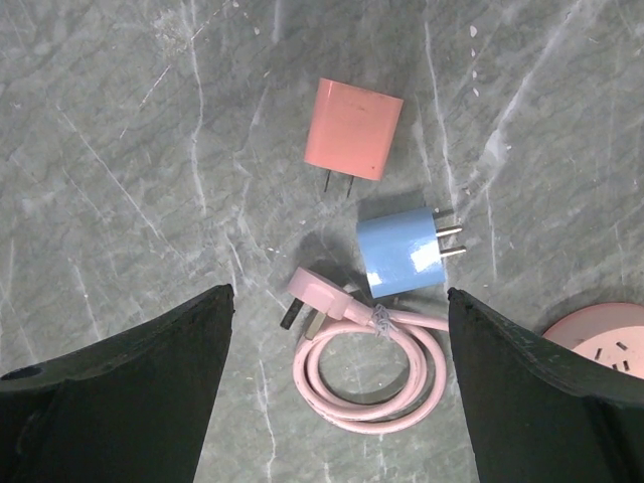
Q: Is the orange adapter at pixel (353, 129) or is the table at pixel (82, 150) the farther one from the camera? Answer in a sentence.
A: My answer is the table.
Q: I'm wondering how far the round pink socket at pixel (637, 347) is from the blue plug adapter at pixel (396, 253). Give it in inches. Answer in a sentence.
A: The distance is about 6.0 inches.
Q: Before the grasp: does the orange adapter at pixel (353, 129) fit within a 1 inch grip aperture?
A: No
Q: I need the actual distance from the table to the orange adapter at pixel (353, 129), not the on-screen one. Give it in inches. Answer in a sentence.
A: The distance is about 6.3 inches.
